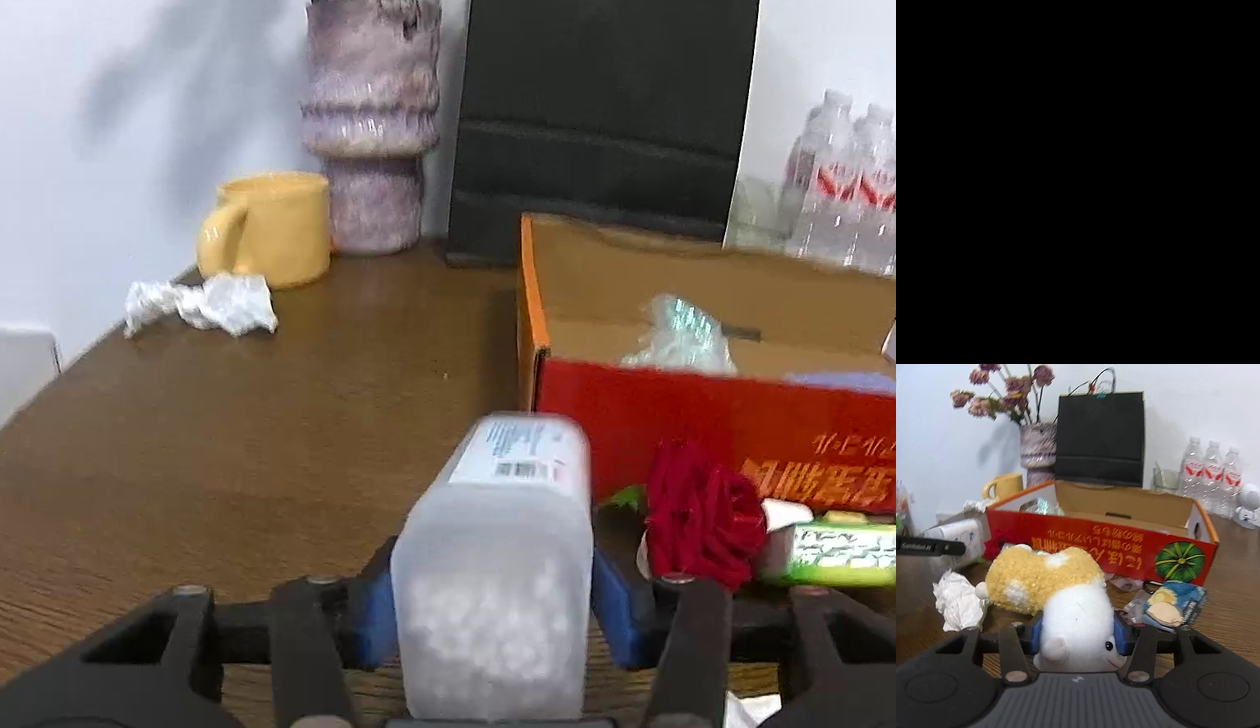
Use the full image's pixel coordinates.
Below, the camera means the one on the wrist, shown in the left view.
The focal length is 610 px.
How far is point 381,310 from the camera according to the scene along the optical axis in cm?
44.8

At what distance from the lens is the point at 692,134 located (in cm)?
49.1

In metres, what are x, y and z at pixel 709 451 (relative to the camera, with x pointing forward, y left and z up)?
(0.224, -0.103, -0.034)

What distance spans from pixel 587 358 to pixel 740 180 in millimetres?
381

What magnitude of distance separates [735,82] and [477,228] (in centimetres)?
27.2

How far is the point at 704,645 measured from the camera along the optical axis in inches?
2.89

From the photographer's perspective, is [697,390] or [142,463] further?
[142,463]

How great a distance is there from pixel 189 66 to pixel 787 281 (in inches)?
25.64

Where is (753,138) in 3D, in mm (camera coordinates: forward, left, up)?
(592, -333, 258)

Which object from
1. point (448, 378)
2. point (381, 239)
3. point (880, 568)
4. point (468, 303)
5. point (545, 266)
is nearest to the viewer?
point (880, 568)

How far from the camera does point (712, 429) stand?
0.719ft

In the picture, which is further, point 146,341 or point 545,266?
point 545,266

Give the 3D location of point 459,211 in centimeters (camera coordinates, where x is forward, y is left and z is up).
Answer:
(53.7, -1.0, 13.6)

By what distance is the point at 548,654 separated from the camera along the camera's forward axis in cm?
10.4

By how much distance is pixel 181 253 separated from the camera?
69.9 centimetres

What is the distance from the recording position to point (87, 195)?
2.204 feet

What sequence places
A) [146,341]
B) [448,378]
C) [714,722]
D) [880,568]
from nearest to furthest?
[714,722] → [880,568] → [448,378] → [146,341]

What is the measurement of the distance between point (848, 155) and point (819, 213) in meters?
0.08

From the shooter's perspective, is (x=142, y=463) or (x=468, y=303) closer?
(x=142, y=463)

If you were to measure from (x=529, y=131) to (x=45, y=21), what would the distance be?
25.38 inches

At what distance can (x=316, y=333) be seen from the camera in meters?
0.41

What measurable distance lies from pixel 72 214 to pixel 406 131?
485 mm

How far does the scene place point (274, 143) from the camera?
638 millimetres
